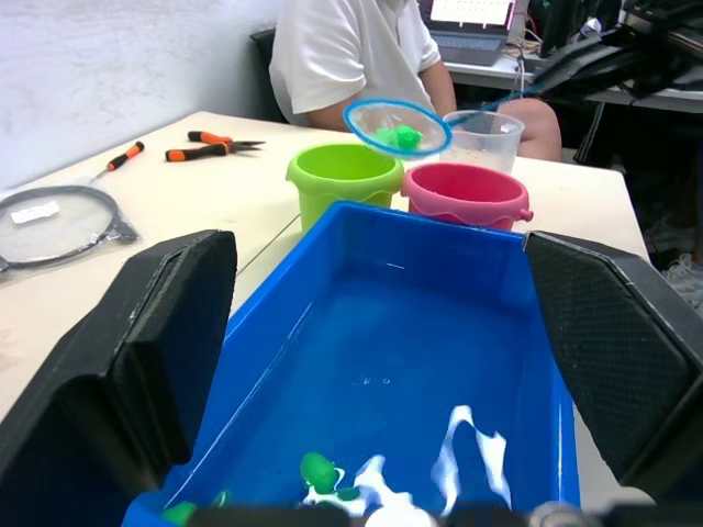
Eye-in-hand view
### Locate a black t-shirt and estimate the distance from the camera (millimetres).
This image doesn't seem to have a black t-shirt in it.

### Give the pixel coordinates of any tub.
(330,329)

